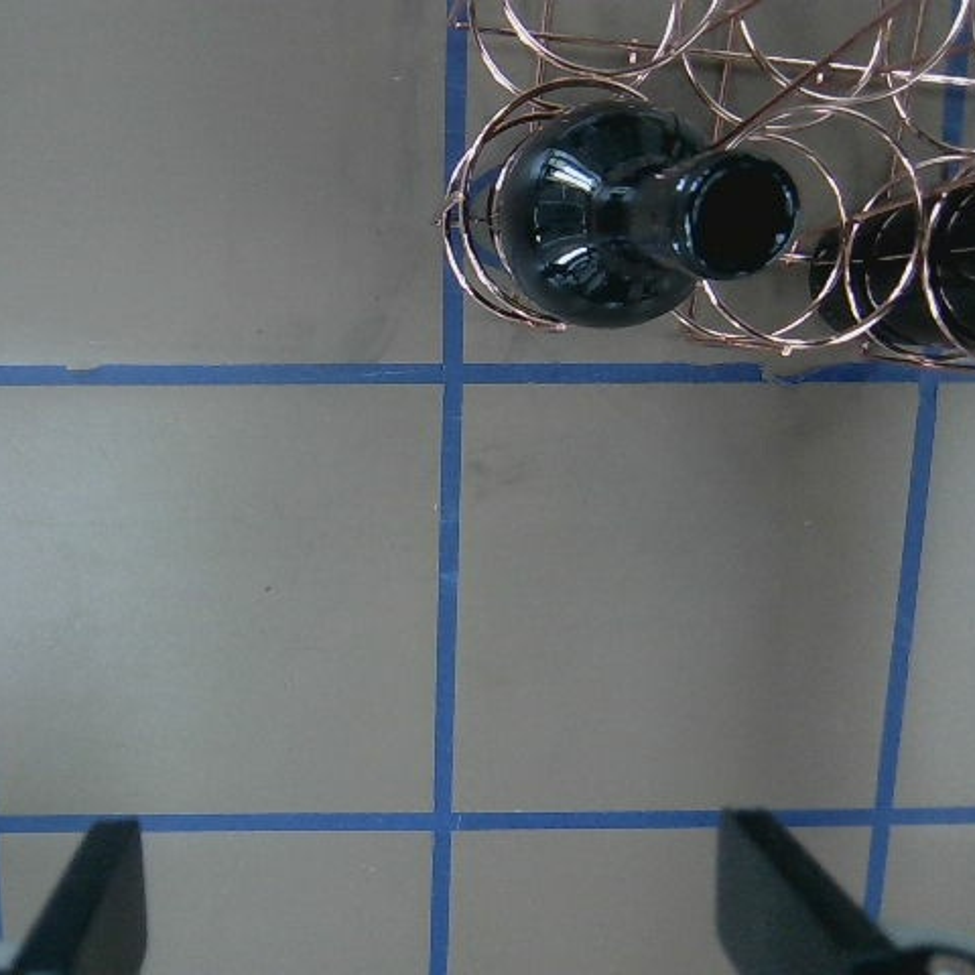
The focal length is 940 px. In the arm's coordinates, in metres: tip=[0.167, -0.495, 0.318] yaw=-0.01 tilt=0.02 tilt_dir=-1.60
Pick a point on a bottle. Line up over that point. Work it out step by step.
Bottle: at (618, 212)
Where the gripper would land: (379, 531)
Gap right in the picture ≈ 0.062 m
Gap up in the picture ≈ 0.122 m
Picture right, in the arm's axes = (cos(yaw), sin(yaw)) = (cos(-0.01), sin(-0.01)) = (1.000, -0.010)
Picture up, in the arm's axes = (-sin(yaw), cos(yaw)) = (0.010, 1.000)
Move = gap right * picture right + gap up * picture up = 0.062 * (1.000, -0.010) + 0.122 * (0.010, 1.000) = (0.063, 0.121) m
New position = tip + move = (0.167, -0.495) + (0.063, 0.121) = (0.230, -0.374) m
Length of the move = sqrt(0.063^2 + 0.121^2) = 0.136 m
Lined up already (within 0.02 m)? 0.136 >= 0.02, so no
